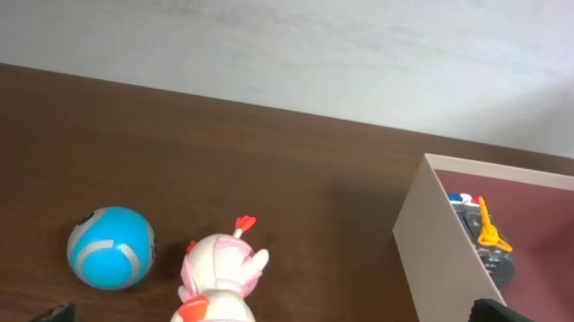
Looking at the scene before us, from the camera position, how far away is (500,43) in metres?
0.576

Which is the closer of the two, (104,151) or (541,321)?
(541,321)

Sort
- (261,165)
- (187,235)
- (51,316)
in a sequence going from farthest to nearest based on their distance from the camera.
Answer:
(261,165) > (187,235) > (51,316)

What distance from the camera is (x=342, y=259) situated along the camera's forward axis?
362mm

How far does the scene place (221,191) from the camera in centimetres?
41.9

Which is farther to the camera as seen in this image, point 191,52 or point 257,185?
point 191,52

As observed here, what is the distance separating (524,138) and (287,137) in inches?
15.42

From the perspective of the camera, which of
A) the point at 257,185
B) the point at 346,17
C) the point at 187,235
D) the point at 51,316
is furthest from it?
the point at 346,17

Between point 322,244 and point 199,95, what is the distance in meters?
0.347

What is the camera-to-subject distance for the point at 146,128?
1.659 ft

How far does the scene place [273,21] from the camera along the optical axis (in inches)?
22.50

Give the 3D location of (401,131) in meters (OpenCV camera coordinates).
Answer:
(0.178, -0.046, 0.630)

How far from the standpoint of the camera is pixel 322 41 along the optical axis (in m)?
0.582

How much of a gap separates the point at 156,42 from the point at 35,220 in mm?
336

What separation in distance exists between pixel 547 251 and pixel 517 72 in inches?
11.56

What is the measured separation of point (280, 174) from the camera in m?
0.467

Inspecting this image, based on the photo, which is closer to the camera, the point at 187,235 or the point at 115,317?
the point at 115,317

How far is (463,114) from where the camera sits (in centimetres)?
62.8

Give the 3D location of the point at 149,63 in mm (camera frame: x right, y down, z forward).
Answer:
(-206, -146, 604)

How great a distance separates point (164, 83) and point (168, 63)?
32 mm

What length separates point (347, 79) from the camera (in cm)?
60.8

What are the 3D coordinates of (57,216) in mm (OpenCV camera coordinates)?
(-204, 49, 348)

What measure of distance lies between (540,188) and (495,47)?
0.276 metres
